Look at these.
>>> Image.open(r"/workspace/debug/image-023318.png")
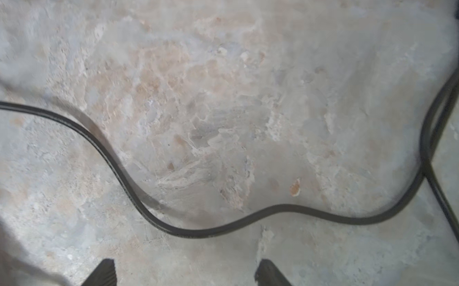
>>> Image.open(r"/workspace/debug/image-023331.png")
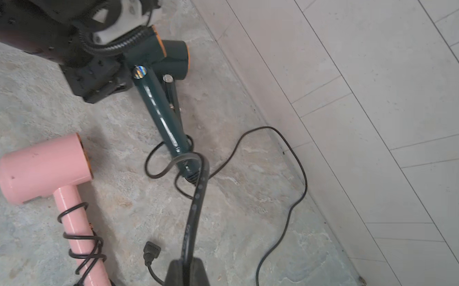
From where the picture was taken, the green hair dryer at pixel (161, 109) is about 31.6 centimetres away.
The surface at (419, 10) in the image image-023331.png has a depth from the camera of 37.7 centimetres.
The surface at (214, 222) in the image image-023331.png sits 47.9 centimetres from the camera.
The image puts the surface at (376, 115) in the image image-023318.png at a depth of 19.5 centimetres.
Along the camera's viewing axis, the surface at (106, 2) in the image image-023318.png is 14.8 centimetres out.
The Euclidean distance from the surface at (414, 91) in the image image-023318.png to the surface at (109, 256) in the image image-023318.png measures 24.7 centimetres.
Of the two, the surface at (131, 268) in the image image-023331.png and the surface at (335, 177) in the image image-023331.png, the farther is the surface at (335, 177) in the image image-023331.png.
